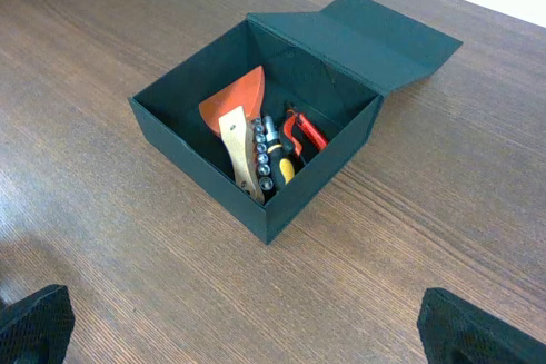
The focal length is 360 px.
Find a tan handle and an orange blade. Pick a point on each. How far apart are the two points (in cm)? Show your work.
Tan handle: at (237, 134), depth ≈ 40.5 cm
Orange blade: at (241, 92), depth ≈ 43.6 cm
Gap across the image ≈ 5.3 cm
Depth gap = 43.6 - 40.5 = 3.1 cm
Straight-line distance = √(gap across the image² + depth gap²) = √(5.3² + 3.1²) = 6.1 cm
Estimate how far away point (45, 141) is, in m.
0.464
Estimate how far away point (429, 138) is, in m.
0.438
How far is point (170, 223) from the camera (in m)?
0.395
